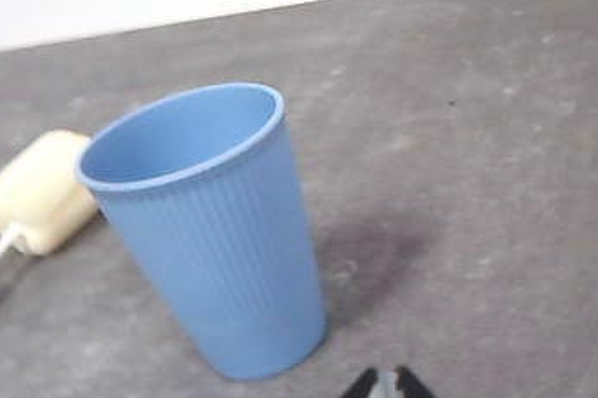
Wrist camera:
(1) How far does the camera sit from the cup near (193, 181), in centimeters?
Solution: About 26.3 centimeters
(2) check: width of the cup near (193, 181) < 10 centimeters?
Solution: Yes
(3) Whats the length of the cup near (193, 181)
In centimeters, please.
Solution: About 12.0 centimeters
